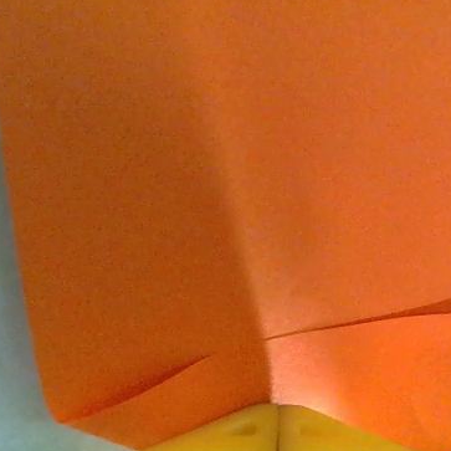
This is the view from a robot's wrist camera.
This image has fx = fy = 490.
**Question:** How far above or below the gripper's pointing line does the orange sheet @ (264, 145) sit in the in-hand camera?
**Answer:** 5.5 cm up.

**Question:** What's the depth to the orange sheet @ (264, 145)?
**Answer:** 7.0 cm.

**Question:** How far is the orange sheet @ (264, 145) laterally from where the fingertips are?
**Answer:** 0.2 cm to the left.

